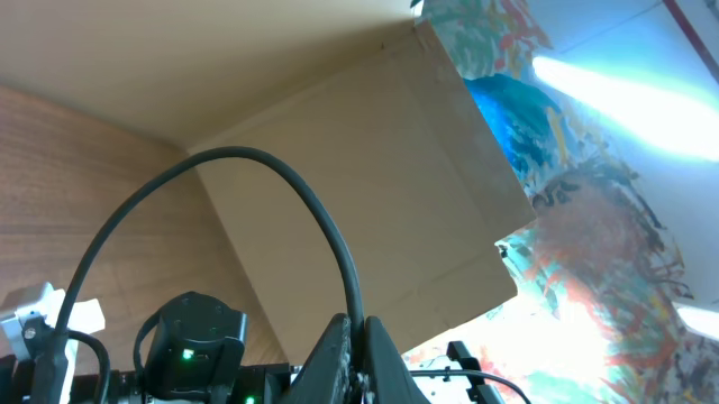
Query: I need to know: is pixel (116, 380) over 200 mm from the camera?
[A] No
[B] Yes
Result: B
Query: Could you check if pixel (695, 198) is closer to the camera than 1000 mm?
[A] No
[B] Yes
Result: A
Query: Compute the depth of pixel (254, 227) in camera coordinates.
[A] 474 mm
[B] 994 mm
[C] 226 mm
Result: B
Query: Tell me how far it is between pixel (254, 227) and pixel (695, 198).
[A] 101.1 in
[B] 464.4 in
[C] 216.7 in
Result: A
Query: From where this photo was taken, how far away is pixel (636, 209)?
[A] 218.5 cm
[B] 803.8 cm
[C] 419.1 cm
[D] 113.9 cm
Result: A
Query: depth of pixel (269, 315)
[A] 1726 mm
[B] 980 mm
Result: B
